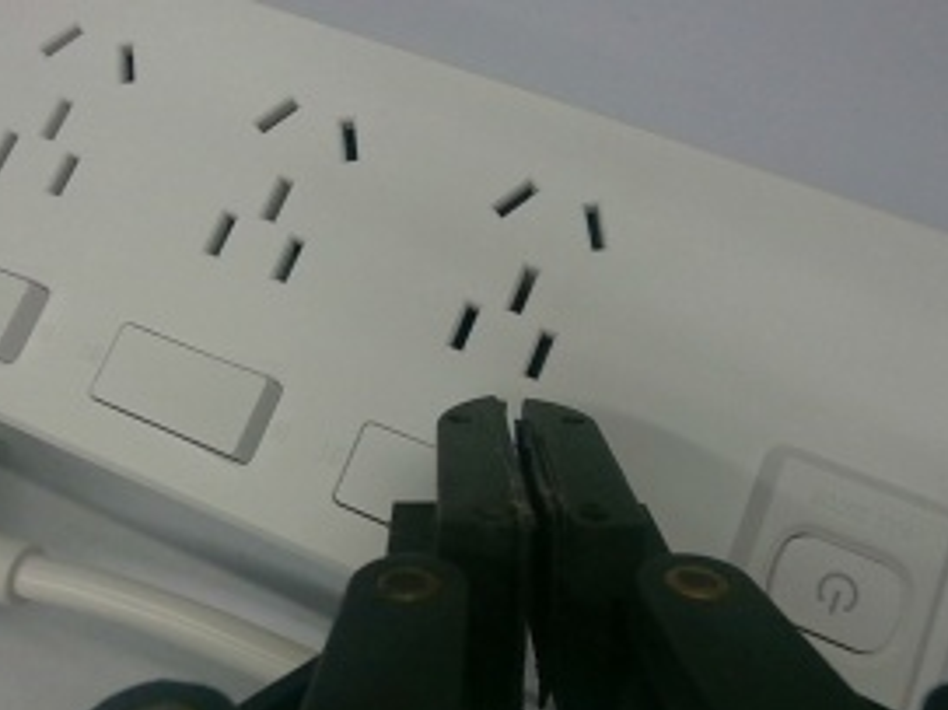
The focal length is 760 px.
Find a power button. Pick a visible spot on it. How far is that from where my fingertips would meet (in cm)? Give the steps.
Where the fingertips would meet: pixel (503, 463), depth ≈ 11.2 cm
Power button: pixel (837, 592), depth ≈ 10.7 cm
Ahead = object depth - fingertip depth = 10.7 - 11.2 = -0.5 cm
Right of the fingertips ≈ 4.7 cm
Down from the fingertips ≈ 1.8 cm
Total distance = √(ahead² + right² + down²) = √((-0.5)² + 4.7² + 1.8²) = 5.1 cm
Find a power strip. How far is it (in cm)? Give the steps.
Location: (201, 232)
Opposite edges: (294, 548), (453, 71)
Span in the image = √((453 - 294)² + (548 - 71)²) = 503 px
Actual span ≈ 8.3 cm
Distance from the camera = focal length × actual span / span in the image = 760 × 8.3 / 503 = 12.5 cm
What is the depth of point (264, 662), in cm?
11.5
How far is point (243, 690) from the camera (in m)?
0.13
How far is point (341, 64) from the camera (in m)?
0.13
